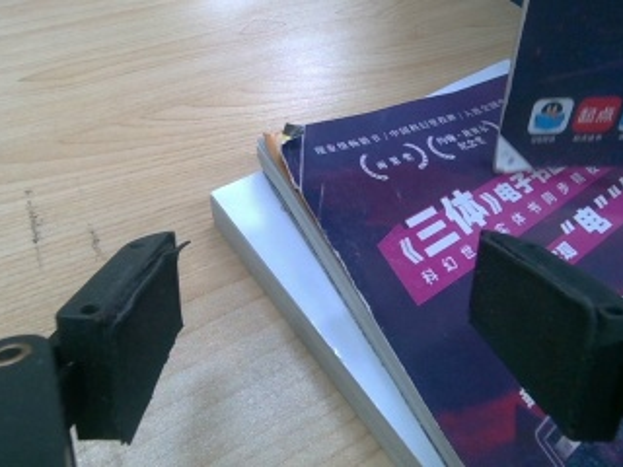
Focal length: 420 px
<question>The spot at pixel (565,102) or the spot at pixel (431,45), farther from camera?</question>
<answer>the spot at pixel (431,45)</answer>
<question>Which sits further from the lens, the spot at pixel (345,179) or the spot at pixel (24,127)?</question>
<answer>the spot at pixel (24,127)</answer>
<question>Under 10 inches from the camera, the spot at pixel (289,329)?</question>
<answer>yes</answer>
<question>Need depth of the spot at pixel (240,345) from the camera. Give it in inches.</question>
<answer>5.7 inches</answer>
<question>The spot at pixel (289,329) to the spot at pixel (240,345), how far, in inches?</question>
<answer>0.7 inches</answer>
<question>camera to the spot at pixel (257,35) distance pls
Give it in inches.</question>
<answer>10.1 inches</answer>
